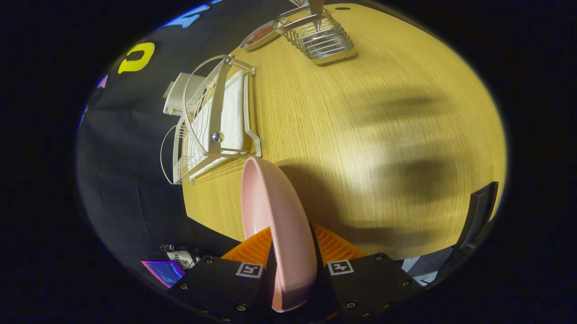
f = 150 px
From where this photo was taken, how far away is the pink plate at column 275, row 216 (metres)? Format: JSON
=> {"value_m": 0.083}
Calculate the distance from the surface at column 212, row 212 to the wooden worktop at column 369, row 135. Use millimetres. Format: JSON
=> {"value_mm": 415}
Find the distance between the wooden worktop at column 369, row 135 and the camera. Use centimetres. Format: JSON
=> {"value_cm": 12.6}
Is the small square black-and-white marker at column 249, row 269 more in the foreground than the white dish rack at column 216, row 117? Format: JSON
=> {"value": true}
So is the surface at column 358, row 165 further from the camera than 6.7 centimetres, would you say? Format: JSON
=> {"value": true}
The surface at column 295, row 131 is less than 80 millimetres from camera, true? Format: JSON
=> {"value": false}
